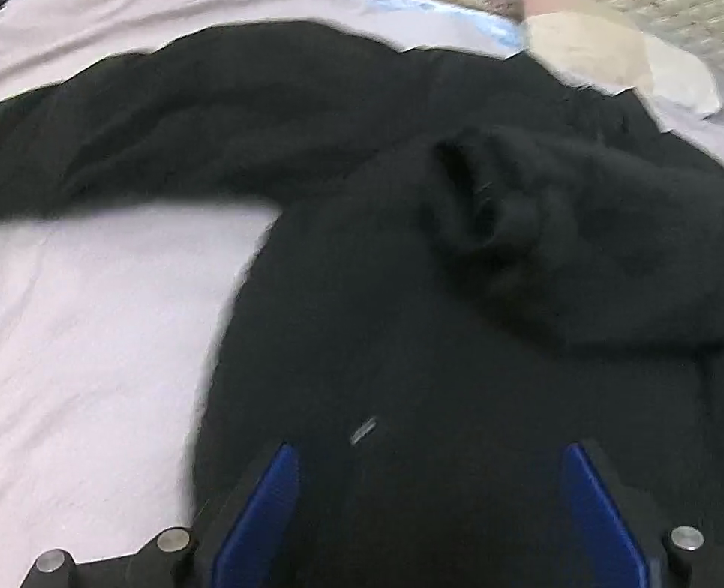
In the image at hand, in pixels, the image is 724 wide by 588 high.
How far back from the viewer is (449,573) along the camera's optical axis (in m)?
0.17

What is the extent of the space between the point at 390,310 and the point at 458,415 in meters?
0.07

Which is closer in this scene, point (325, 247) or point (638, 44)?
point (325, 247)

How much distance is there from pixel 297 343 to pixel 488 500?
0.12 metres

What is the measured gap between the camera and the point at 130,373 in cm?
26.0

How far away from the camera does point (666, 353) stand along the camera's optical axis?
0.780 feet

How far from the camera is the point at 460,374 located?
226mm

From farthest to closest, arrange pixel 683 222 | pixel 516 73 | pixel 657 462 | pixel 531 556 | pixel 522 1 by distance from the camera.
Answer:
1. pixel 522 1
2. pixel 516 73
3. pixel 683 222
4. pixel 657 462
5. pixel 531 556

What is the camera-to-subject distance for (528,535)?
18.1 centimetres

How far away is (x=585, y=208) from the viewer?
0.753ft

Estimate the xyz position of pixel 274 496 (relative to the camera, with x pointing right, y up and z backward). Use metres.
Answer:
(-0.021, -0.045, -0.095)

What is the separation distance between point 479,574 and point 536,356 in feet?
0.38

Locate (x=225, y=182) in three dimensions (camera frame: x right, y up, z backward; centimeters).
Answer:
(-10.3, 8.3, -32.7)

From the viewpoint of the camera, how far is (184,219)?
1.116 feet

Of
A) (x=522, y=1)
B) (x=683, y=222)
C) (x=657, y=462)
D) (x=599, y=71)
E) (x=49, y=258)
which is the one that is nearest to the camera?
(x=657, y=462)

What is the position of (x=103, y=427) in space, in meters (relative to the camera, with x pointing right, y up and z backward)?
(-0.157, -0.075, -0.237)

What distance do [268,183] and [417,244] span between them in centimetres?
12.4

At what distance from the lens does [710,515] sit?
179mm

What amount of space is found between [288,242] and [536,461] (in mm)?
191

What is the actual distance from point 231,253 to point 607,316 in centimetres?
25.0

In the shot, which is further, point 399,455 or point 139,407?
point 139,407

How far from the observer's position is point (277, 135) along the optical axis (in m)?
0.32

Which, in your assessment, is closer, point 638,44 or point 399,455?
point 399,455
